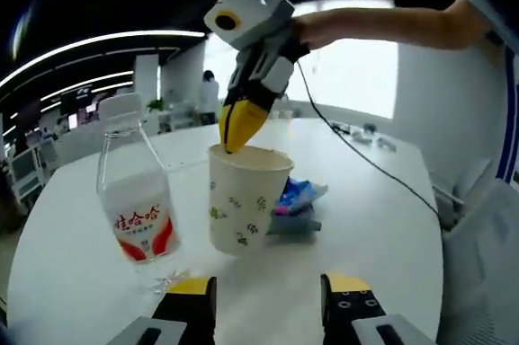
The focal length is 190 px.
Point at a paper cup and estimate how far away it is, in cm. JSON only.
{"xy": [248, 177], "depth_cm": 13.6}
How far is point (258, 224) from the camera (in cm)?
15.9
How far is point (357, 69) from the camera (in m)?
1.816
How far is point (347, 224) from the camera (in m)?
0.276
